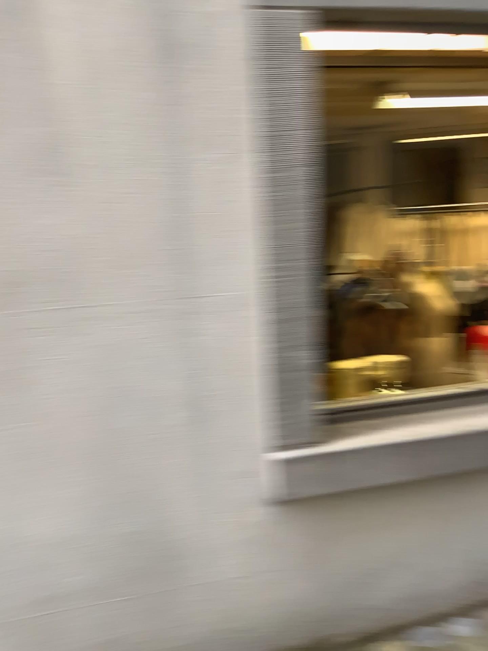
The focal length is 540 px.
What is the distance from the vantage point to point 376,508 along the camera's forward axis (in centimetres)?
174

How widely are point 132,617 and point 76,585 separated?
0.67 ft

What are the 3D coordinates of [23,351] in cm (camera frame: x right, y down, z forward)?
(-54, 8, 134)

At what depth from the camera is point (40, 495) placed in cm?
142

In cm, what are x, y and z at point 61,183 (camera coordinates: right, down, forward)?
(-43, -32, 129)

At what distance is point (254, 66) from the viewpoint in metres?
1.36

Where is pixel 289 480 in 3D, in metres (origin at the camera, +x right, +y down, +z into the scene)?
(0.14, 0.47, 1.59)

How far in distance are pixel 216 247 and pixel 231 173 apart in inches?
7.6

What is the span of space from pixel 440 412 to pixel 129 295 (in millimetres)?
1107

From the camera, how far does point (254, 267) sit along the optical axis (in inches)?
57.4

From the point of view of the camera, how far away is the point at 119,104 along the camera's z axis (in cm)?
129

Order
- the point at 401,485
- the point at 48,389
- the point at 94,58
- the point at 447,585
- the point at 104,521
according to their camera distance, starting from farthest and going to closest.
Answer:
the point at 447,585 > the point at 401,485 > the point at 104,521 > the point at 48,389 > the point at 94,58

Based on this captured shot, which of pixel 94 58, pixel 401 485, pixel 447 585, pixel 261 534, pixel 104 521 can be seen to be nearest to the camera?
pixel 94 58

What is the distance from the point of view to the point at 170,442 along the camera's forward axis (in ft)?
4.91

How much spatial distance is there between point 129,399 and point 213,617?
0.75 m

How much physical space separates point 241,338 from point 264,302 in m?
0.12

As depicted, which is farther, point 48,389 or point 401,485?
point 401,485

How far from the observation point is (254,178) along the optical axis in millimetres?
1416

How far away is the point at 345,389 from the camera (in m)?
1.82

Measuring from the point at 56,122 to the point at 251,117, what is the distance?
0.48 metres

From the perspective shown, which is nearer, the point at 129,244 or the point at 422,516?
the point at 129,244

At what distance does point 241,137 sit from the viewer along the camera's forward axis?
4.53 feet

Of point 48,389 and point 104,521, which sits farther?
point 104,521
